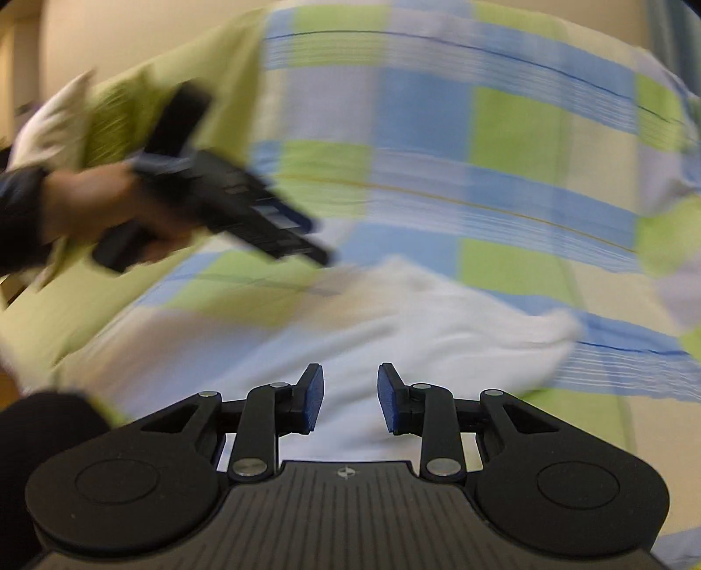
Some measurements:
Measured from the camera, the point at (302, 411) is 90 mm away.
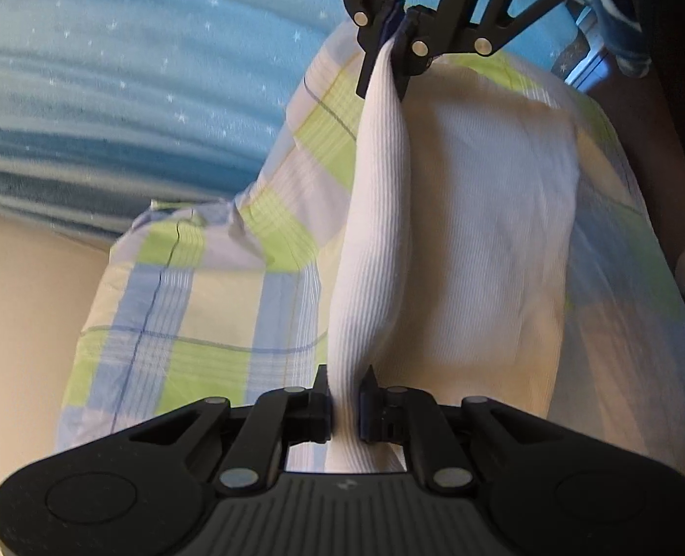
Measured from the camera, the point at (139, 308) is 629 mm away.
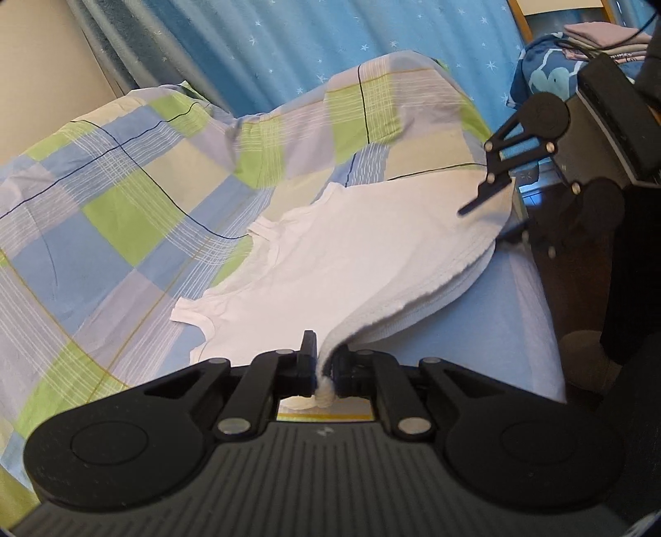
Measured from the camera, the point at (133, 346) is 377 mm away.
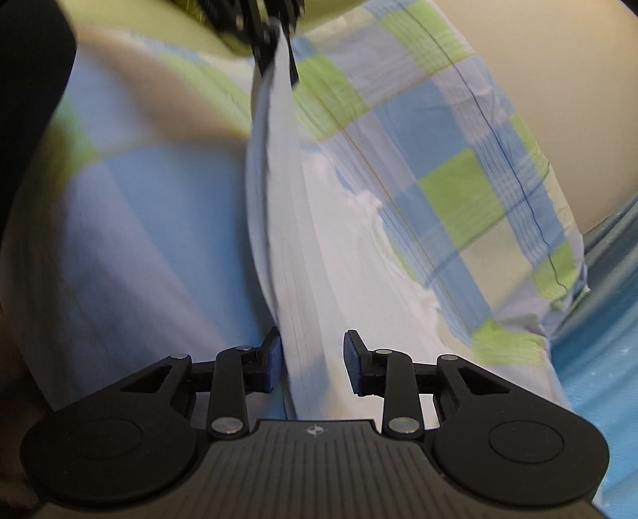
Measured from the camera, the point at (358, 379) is 101 mm away.
